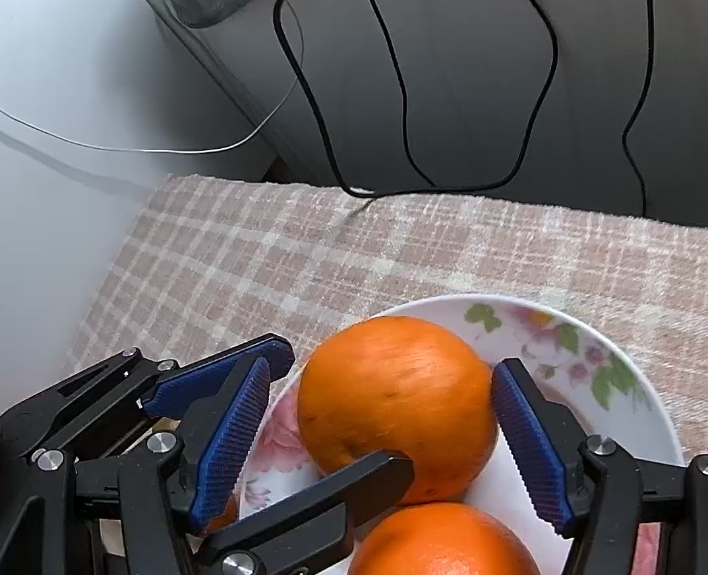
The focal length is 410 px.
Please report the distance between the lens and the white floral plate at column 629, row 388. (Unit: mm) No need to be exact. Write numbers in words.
One hundred fourteen millimetres

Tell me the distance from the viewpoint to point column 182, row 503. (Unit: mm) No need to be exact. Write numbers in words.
Sixty-five millimetres

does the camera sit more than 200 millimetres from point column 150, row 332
Yes

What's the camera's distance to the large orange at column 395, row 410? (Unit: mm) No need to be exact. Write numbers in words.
One hundred seventeen millimetres

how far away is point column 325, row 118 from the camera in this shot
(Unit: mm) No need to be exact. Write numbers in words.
Four hundred forty millimetres

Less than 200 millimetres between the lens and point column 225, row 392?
Yes

